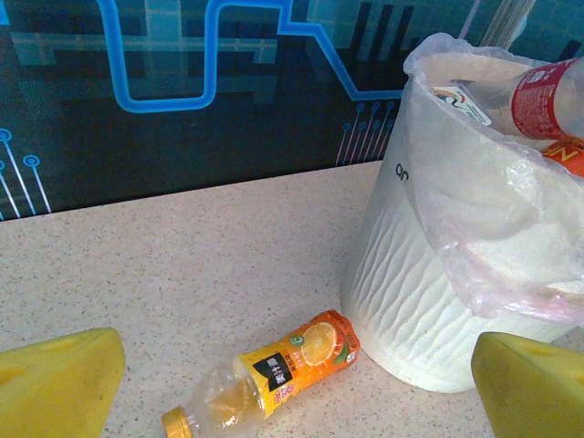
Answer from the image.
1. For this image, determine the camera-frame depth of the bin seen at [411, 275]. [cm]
That's 29.7 cm.
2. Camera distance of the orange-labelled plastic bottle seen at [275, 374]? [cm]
It's about 33.2 cm away.
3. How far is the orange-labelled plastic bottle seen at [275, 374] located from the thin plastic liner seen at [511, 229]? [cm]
Around 23.6 cm, point to point.
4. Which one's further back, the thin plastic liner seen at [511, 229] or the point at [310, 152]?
Probably the point at [310, 152].
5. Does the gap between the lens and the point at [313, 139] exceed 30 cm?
Yes
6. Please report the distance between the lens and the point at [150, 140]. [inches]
Close to 19.9 in.
